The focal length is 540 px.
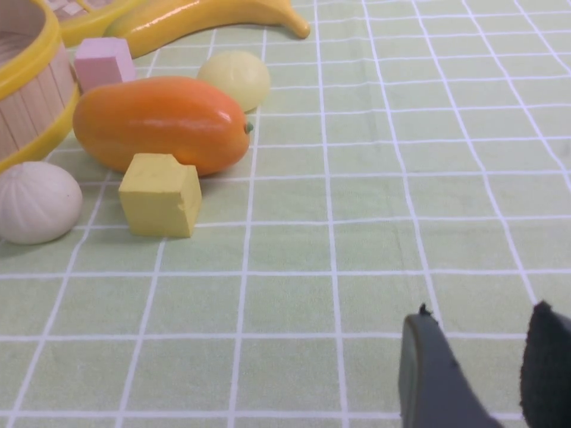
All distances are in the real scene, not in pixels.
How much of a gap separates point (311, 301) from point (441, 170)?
0.434 ft

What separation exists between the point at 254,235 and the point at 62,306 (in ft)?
0.359

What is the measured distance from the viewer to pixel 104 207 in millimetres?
332

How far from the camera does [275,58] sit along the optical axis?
0.465 meters

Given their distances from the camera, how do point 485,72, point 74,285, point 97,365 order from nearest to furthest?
point 97,365, point 74,285, point 485,72

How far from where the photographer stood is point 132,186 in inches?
11.55

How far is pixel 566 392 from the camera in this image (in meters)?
0.101

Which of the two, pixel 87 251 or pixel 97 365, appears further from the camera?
pixel 87 251

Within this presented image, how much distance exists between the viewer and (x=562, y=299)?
270 millimetres

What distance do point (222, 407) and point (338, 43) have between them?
347 millimetres

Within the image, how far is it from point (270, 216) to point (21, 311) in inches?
5.68

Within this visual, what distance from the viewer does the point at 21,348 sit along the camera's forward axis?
0.852 feet

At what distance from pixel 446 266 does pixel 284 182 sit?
0.113 metres

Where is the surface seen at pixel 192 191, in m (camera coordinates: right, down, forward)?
(-0.054, -0.013, 0.311)

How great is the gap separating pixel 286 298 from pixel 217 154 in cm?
10.0

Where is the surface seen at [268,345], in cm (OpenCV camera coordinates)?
(-0.8, 6.3, 25.6)

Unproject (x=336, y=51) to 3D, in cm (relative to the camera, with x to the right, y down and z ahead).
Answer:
(4.4, -14.0, 47.0)

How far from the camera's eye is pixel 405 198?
0.328m

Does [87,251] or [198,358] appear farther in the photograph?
[87,251]

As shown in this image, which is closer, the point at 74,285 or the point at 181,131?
the point at 74,285

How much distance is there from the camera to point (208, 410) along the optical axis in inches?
9.18

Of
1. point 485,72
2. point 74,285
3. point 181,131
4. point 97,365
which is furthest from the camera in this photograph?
point 485,72

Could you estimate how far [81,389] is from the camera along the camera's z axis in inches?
9.56
